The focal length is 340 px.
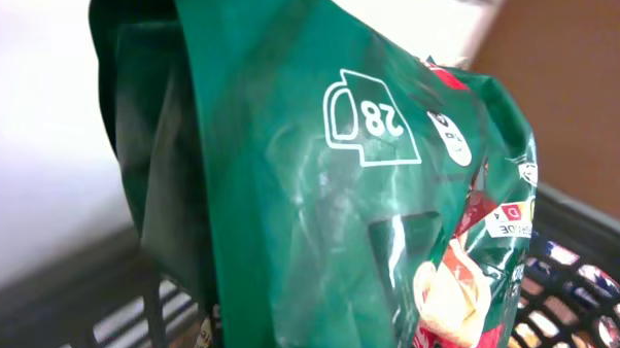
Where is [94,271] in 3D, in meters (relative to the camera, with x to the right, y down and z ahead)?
(-0.107, 0.049, 0.167)

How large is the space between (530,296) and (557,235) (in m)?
0.070

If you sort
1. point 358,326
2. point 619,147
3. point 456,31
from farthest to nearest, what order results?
1. point 619,147
2. point 456,31
3. point 358,326

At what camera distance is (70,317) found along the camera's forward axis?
0.532 feet

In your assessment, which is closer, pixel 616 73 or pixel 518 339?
pixel 518 339

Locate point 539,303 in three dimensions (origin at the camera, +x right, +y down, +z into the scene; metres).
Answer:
(0.221, 0.125, 0.314)

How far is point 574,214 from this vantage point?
281mm

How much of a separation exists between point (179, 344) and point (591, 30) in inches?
36.44

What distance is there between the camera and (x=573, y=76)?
2.395 ft

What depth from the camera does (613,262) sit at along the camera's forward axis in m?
0.267

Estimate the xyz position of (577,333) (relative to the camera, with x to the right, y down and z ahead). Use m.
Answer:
(0.238, 0.142, 0.288)

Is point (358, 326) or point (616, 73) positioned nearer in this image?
point (358, 326)

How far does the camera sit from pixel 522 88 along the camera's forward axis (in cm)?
80.3

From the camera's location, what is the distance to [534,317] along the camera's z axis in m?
0.318

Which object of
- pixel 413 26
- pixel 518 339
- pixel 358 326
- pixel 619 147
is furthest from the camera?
pixel 619 147

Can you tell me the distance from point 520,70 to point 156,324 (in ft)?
2.998

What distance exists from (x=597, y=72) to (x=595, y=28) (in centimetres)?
9.1

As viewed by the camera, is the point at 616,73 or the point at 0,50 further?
the point at 616,73

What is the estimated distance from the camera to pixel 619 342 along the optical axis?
0.832 feet

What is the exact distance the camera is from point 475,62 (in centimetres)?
85.7

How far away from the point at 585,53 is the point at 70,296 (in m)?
0.950

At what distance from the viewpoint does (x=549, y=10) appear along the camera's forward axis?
728mm

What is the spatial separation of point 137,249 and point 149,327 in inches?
2.47
